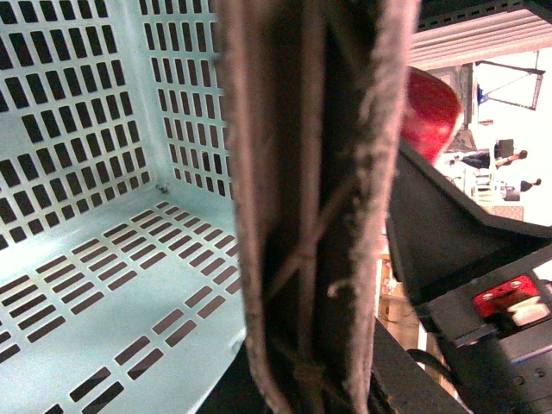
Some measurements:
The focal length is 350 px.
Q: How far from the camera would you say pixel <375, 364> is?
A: 6.2 centimetres
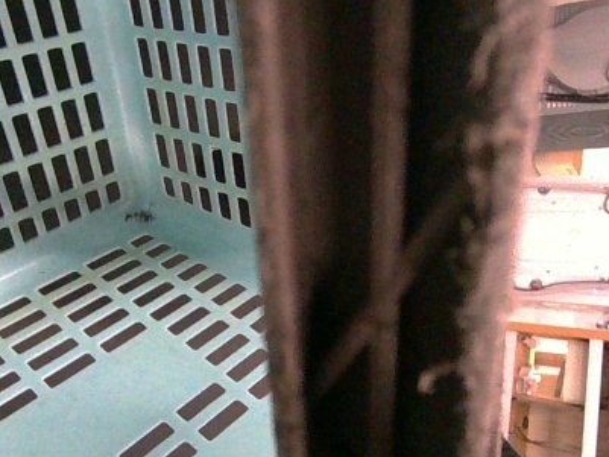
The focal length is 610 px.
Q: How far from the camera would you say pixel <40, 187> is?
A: 17.4 centimetres
